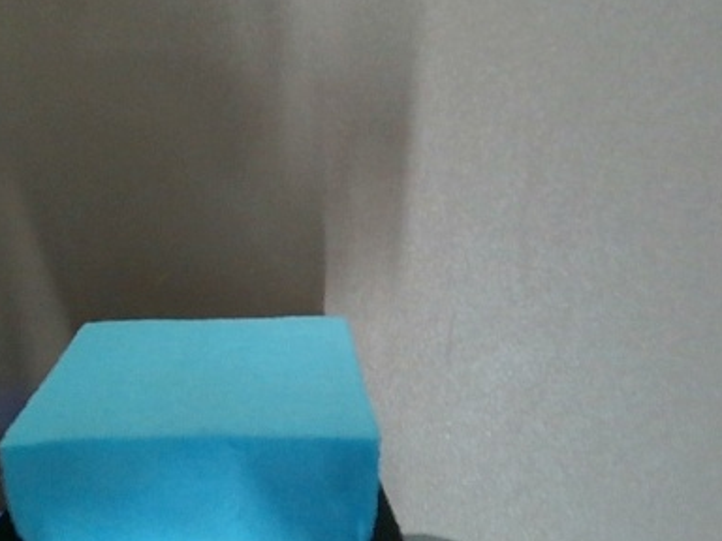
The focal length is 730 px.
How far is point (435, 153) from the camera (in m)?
0.17
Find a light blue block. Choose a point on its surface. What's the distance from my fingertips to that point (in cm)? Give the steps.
Where the fingertips would meet: pixel (210, 516), depth ≈ 16.4 cm
Light blue block: pixel (188, 463), depth ≈ 11.7 cm
Forward = object depth - fingertip depth = 11.7 - 16.4 = -4.7 cm
Right of the fingertips ≈ 0.0 cm
Down from the fingertips ≈ -2.6 cm
Distance = √(forward² + right² + down²) = √((-4.7)² + 0.0² + (-2.6)²) = 5.4 cm
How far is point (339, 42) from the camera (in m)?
0.17
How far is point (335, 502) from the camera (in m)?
0.12
